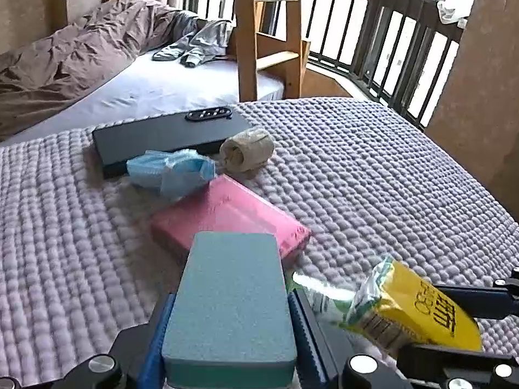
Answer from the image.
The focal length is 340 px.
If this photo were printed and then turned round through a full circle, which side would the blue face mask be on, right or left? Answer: Left
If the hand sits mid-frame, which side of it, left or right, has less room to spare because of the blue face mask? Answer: Left
